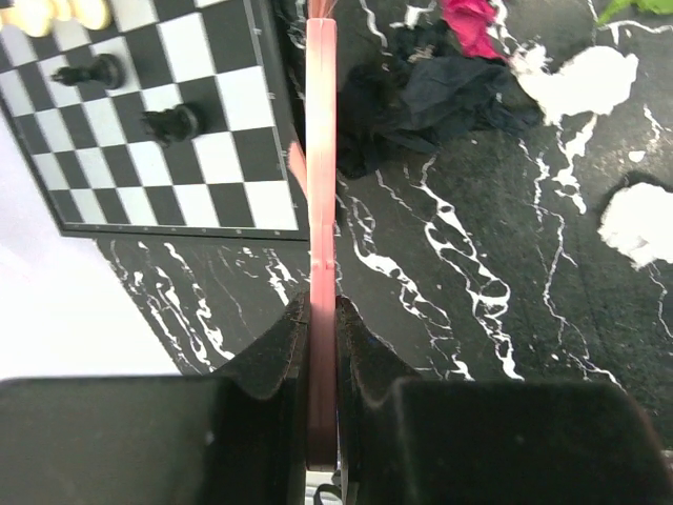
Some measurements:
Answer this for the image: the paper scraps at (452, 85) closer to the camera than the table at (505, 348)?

Yes.

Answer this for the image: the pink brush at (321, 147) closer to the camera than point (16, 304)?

Yes.

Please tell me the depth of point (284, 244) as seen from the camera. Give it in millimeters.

298 millimeters.

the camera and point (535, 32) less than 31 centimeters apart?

Yes.

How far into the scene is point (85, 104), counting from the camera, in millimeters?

325 millimeters.

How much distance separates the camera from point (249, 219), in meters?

0.303 meters.

